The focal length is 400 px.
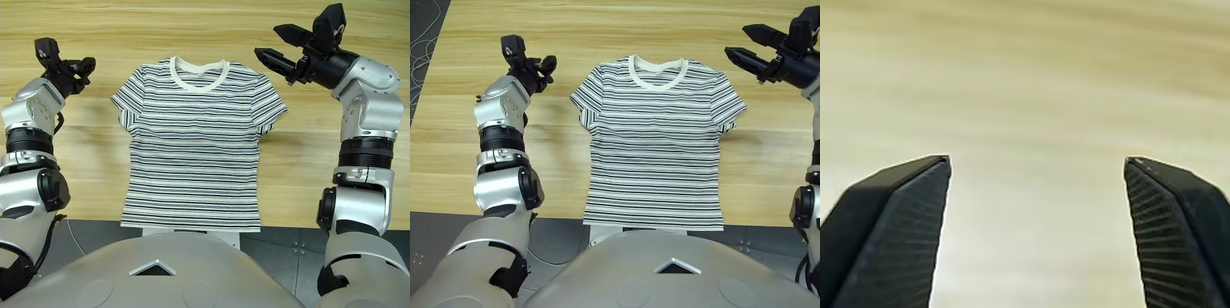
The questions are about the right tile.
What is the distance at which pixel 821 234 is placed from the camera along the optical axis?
6.4cm

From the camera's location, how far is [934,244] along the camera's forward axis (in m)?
0.093

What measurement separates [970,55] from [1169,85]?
0.100m

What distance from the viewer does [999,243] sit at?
13.8 cm

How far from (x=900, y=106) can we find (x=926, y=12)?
0.195 feet

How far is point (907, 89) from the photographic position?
0.552 ft

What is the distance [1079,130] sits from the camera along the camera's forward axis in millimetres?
172

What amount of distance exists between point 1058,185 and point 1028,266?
0.034 meters

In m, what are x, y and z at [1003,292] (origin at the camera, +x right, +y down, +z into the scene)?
(-0.007, 0.044, 0.130)

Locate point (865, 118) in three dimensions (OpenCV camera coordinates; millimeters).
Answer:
(-60, -13, 157)

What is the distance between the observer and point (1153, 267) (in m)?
0.078

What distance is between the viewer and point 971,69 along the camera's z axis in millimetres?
181

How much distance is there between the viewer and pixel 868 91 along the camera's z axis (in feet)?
0.539

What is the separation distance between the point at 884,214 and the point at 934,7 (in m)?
0.157

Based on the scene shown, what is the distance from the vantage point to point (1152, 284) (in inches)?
3.13

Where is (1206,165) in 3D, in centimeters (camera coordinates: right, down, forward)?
(8.0, 0.5, 17.3)
